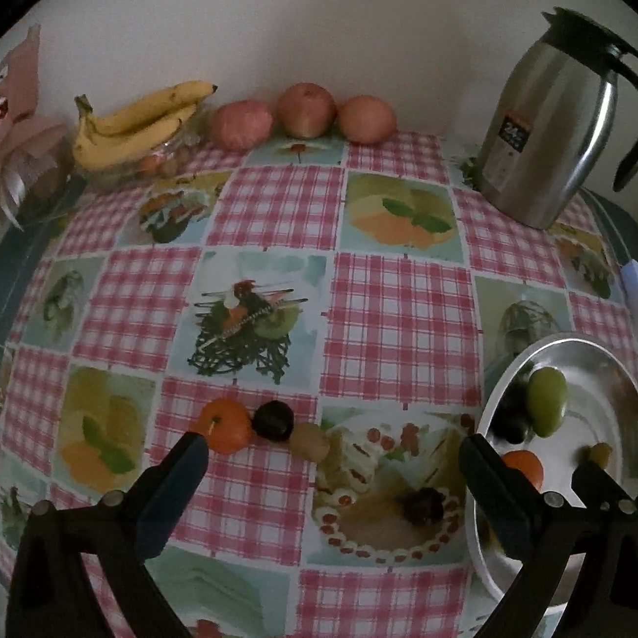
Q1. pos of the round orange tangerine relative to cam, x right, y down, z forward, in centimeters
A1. (-6.5, 4.9, 17.3)

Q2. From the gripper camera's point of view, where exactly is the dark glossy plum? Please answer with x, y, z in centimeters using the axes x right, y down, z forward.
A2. (-3.6, 4.8, 18.3)

